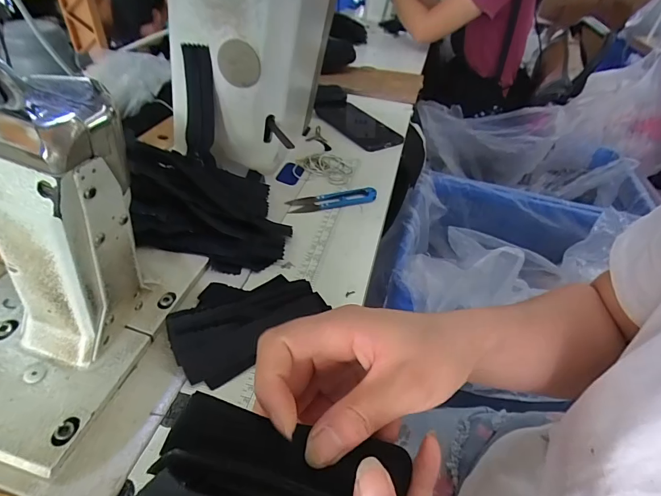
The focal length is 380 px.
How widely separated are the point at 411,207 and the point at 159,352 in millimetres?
601

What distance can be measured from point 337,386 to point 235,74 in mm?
326

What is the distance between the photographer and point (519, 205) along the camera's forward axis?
867 millimetres

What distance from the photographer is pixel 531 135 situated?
995mm

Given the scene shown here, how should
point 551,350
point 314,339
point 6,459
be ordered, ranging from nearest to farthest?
1. point 314,339
2. point 6,459
3. point 551,350

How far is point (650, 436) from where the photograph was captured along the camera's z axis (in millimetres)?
183

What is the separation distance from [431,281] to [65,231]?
0.456m

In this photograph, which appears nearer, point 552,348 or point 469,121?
point 552,348

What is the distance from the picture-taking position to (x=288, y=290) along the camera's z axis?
1.015 ft

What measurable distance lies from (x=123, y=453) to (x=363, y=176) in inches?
16.17

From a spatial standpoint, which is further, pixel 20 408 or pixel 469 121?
pixel 469 121

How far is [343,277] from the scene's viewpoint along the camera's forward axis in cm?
37.5

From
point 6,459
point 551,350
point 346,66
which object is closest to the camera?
point 6,459

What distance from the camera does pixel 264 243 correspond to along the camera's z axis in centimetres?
38.5

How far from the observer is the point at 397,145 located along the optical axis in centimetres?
59.8

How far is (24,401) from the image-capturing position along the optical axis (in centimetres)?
24.2

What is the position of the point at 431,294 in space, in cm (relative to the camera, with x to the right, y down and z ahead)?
(14.0, 6.5, 52.8)

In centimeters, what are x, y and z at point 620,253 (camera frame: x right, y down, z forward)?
(23.2, 0.4, 30.3)

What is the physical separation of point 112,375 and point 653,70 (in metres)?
1.949

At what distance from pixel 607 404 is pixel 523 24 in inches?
48.07

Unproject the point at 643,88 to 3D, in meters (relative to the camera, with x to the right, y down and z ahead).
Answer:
(1.208, -0.616, 1.461)

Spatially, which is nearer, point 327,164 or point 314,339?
point 314,339

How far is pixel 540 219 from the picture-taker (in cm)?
84.6
